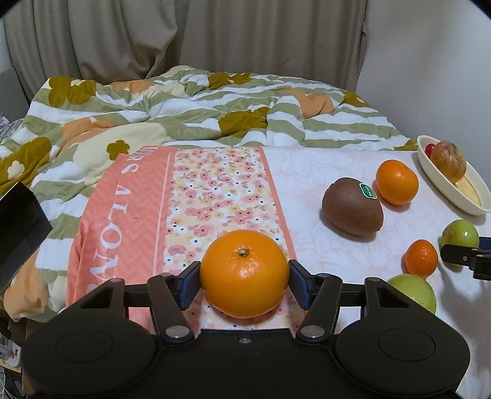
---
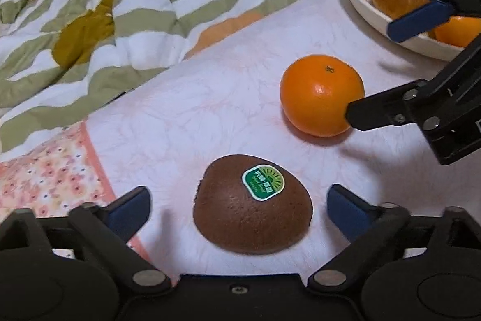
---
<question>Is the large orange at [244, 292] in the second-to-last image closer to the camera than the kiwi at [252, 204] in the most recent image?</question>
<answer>yep</answer>
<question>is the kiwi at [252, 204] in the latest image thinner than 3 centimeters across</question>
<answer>nope</answer>
